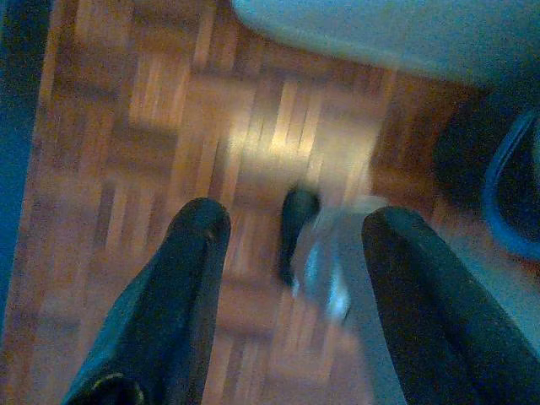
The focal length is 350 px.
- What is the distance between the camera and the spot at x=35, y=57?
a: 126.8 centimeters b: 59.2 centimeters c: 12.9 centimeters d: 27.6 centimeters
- b
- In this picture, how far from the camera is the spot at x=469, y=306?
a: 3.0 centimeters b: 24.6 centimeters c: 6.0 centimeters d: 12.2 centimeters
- c
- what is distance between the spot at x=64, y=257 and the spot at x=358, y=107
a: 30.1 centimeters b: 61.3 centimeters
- b
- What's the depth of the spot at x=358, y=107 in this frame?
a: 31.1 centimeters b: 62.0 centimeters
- b
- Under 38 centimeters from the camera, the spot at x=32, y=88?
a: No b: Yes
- a
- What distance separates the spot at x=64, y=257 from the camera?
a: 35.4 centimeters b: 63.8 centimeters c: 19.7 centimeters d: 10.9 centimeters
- b
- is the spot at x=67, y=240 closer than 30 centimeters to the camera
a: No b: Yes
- a
